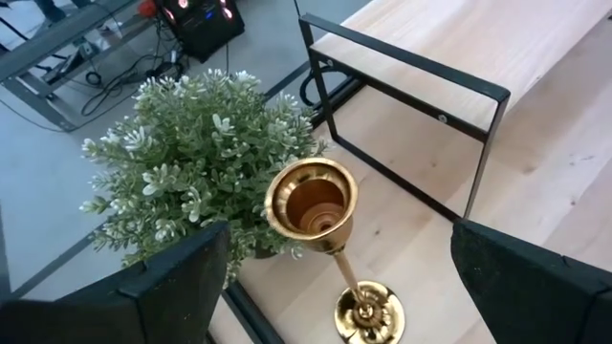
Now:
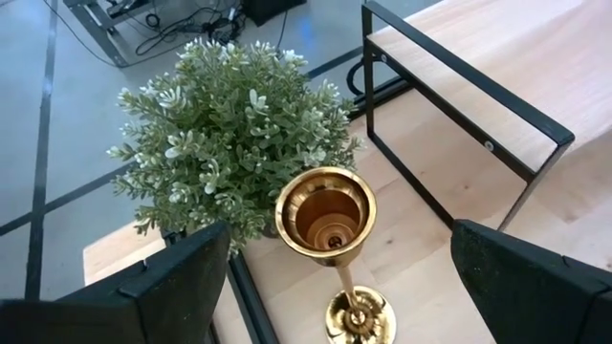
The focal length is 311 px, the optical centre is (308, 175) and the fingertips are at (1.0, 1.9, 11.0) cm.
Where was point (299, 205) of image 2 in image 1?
[287, 198]
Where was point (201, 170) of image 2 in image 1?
[181, 202]
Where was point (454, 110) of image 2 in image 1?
[405, 94]
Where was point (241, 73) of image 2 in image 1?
[200, 101]
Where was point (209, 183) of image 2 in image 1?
[193, 211]
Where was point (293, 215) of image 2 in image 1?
[282, 208]
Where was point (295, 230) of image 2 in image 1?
[287, 220]
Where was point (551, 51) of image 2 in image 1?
[472, 26]
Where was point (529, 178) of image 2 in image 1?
[483, 138]
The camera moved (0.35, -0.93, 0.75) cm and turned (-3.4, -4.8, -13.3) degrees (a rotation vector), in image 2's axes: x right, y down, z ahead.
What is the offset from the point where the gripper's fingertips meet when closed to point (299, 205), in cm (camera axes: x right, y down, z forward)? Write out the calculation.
Same point in image 1: (287, 198)
Lens distortion: small
Without the rotation = (287, 198) rotated by (3.4, 4.8, 13.3) degrees = (310, 177)
Parallax in y = 177 - 205 = -28 px
Pixels from centre = 177 - 175 = 2 px
Depth = (focal length * move down - pixels from centre * move ahead) / parallax = (311 * (-0.93) - 2 * 0.75) / (-28) = (-289.23 - 1.5) / (-28) = -290.73 / (-28) = 10.4 cm
Right of the camera = (x - centre x) * depth / focal length = (299 - 308) * 10.4 / 311 = -0.3 cm
Down from the camera = (y - centre y) * depth / focal length = (205 - 175) * 10.4 / 311 = 1.0 cm
From the fingertips = (right, down, depth) - fingertips = (-0.3, 1.0, 10.4) - (1.0, 1.9, 11.0) = (-1.3, -0.9, -0.6) cm
If I closed now, would that point be between the fingertips? maybe
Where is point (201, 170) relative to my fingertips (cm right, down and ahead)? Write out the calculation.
Same point in image 1: (181, 202)
Lens distortion: small
Without the rotation = (181, 202) rotated by (3.4, 4.8, 13.3) degrees = (210, 157)
Parallax in y = 157 - 170 = -13 px
Pixels from centre = 157 - 175 = -18 px
Depth = (focal length * move down - pixels from centre * move ahead) / parallax = (311 * (-0.93) - (-18) * 0.75) / (-13) = (-289.23 - (-13.5)) / (-13) = -275.73 / (-13) = 21.2 cm
Right of the camera = (x - centre x) * depth / focal length = (201 - 308) * 21.2 / 311 = -7.3 cm
Down from the camera = (y - centre y) * depth / focal length = (170 - 175) * 21.2 / 311 = -0.3 cm
From the fingertips = (right, down, depth) - fingertips = (-7.3, -0.3, 21.2) - (1.0, 1.9, 11.0) = (-8.3, -2.2, 10.2) cm
If I closed now, would that point be between the fingertips? no
